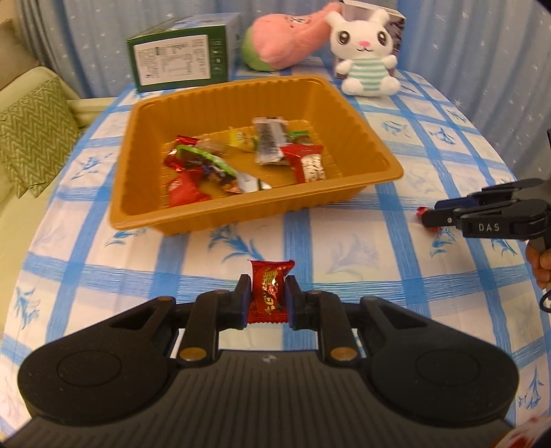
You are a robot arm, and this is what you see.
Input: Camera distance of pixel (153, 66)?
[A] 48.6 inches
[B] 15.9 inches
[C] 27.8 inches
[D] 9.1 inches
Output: B
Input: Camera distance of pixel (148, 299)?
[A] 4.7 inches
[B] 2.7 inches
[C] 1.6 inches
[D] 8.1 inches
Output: D
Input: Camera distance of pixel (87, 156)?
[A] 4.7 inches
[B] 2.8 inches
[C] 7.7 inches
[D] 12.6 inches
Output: D
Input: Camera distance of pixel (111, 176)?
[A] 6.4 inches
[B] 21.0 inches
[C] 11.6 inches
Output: C
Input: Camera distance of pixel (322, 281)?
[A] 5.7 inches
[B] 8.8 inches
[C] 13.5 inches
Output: B
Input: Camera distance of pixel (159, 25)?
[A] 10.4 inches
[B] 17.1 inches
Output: B
